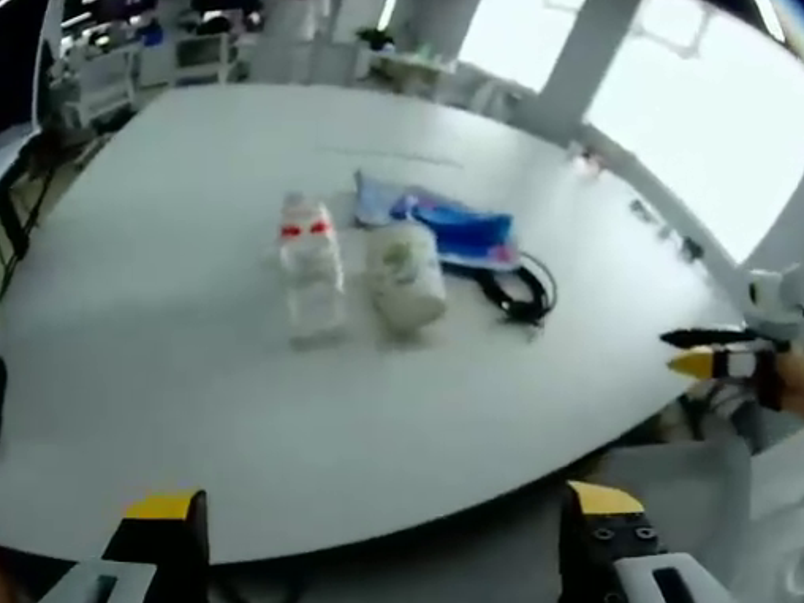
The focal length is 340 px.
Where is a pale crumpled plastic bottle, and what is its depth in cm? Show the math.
Position in the image: (314, 284)
Edge pixels: (283, 269), (341, 262)
Size in the image = sqrt((341 - 283)**2 + (269 - 262)**2) = 58 px
Physical size ~ 5.1 cm
Depth = focal length * physical size / size in the image = 340 * 5.1 / 58 = 29.9 cm
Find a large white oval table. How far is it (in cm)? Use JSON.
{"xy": [152, 420], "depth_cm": 20.5}
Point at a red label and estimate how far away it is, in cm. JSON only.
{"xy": [317, 230], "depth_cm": 27.3}
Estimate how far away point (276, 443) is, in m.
0.222
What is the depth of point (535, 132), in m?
2.330
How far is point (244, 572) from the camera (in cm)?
16.8
